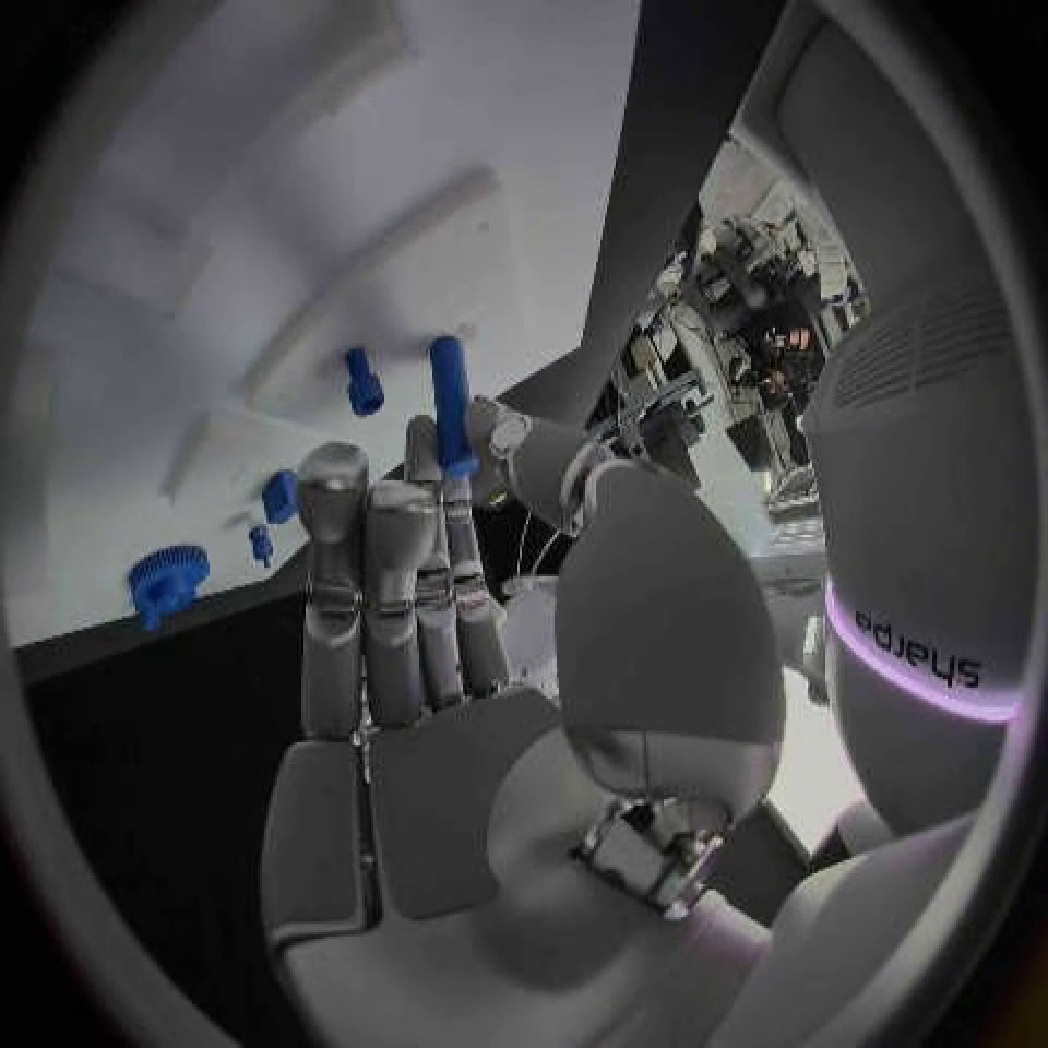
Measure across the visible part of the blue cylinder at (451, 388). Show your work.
Actual span ≈ 5.3 cm
Edge pixels: (447, 336), (459, 475)
Apparent span = √((459 − 447)² + (475 − 336)²) = 140 px
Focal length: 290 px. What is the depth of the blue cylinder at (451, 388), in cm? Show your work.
Distance from the camera = focal length × actual span / apparent span = 290 × 5.3 / 140 = 11.0 cm
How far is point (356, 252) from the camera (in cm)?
6.7
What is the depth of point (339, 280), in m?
0.071
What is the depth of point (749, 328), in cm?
174.2
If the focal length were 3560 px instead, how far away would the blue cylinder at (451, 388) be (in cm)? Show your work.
Distance from the camera = focal length × actual span / apparent span = 3560 × 5.3 / 140 = 134.8 cm
